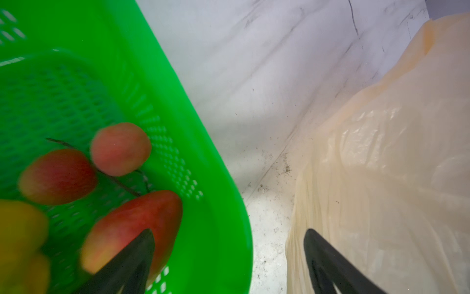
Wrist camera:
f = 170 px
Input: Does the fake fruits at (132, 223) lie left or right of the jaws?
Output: Left.
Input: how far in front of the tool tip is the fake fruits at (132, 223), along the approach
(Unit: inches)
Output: 0.8 inches.
